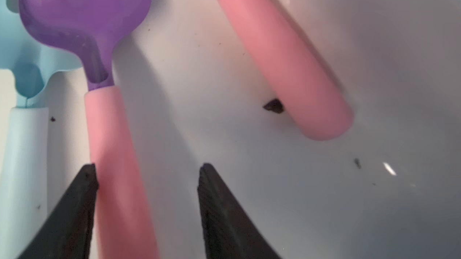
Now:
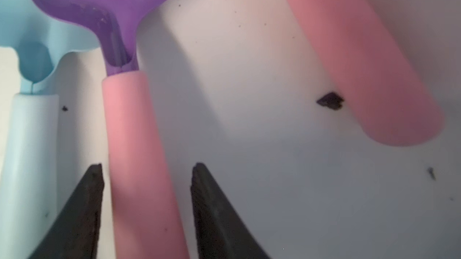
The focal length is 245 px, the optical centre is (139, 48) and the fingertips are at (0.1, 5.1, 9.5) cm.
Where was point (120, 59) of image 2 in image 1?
[99, 76]
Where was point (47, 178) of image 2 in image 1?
[39, 177]
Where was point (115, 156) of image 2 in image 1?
[96, 158]
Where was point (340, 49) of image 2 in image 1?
[276, 64]
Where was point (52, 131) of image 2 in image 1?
[43, 138]
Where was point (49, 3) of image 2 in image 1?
[40, 32]
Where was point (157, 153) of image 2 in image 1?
[129, 154]
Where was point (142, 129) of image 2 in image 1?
[116, 134]
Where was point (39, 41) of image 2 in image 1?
[32, 62]
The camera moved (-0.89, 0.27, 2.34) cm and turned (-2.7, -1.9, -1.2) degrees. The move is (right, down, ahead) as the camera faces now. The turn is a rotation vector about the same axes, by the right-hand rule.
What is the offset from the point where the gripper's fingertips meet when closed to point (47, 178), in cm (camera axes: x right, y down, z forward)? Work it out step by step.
Same point in image 1: (39, 177)
Lens distortion: small, but non-square pixels can throw off triangulation
Depth by eye: about 9.4 cm
Right of the camera: about -3.6 cm
Down from the camera: about 4.6 cm
Offset = (right, down, depth) - fingertips = (-3.6, 4.6, 9.4) - (0.1, 5.1, 9.5) = (-3.7, -0.5, -0.1) cm
Would closing now pinch that exact spot? maybe
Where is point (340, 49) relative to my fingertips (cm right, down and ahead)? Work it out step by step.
Same point in image 1: (276, 64)
Lens distortion: small
With the camera's turn undone = (276, 64) rotated by (2.7, 1.9, 1.2) degrees = (286, 56)
Parallax in x = 286 - 340 = -54 px
Pixels from centre = 286 - 139 = 147 px
Depth = (focal length * move right - pixels from centre * move ahead) / parallax = (245 * (-0.89) - 147 * 2.34) / (-54) = (-218.05 - 343.98) / (-54) = -562.03 / (-54) = 10.4 cm
Right of the camera = (x - centre x) * depth / focal length = (340 - 139) * 10.4 / 245 = 8.5 cm
Down from the camera = (y - centre y) * depth / focal length = (49 - 48) * 10.4 / 245 = 0.0 cm
Offset = (right, down, depth) - fingertips = (8.5, 0.0, 10.4) - (0.1, 5.1, 9.5) = (8.4, -5.1, 0.9) cm
Would closing now pinch that exact spot? no
